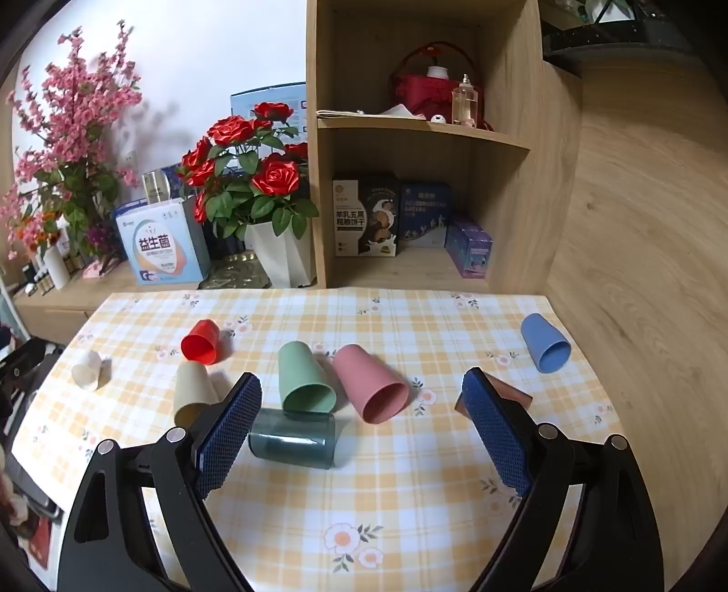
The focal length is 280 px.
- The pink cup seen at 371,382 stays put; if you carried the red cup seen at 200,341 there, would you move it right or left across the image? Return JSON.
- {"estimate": "right"}
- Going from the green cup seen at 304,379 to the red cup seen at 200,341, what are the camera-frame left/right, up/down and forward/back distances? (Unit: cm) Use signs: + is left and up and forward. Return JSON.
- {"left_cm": 21.3, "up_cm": 2.5, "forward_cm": 10.3}
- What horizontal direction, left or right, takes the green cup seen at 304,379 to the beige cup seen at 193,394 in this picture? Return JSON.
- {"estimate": "left"}
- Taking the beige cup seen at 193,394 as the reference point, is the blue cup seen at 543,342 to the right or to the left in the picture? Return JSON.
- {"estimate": "right"}
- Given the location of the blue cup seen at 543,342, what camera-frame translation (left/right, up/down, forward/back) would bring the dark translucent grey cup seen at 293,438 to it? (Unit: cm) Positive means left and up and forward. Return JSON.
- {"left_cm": -38.4, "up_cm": 8.0, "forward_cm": 12.4}
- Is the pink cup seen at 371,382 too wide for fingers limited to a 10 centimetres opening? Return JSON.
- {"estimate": false}
